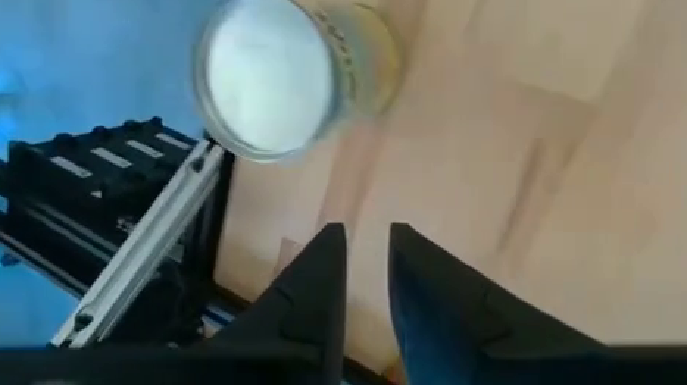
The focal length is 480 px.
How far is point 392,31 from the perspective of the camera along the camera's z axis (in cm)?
25.3

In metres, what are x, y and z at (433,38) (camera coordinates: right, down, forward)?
(0.047, -0.081, 0.246)

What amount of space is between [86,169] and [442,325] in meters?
0.432

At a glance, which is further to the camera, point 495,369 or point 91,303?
point 91,303

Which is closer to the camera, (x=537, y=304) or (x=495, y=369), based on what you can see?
(x=495, y=369)

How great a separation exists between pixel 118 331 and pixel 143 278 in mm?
36

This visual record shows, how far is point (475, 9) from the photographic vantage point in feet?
0.764

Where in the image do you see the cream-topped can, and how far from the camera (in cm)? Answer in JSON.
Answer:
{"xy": [277, 71], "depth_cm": 17.9}

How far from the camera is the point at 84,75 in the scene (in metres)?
1.508

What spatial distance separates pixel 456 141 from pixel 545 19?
73mm

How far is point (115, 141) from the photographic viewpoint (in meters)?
0.491

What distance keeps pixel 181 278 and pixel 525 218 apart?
237mm

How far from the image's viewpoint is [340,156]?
289 mm

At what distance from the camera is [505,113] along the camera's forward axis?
0.795 ft

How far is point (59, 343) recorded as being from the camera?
0.899 ft

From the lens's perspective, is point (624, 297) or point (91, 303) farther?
point (91, 303)

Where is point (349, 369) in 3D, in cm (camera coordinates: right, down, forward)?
(0.4, 11.8, 32.5)

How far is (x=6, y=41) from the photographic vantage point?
63.99 inches
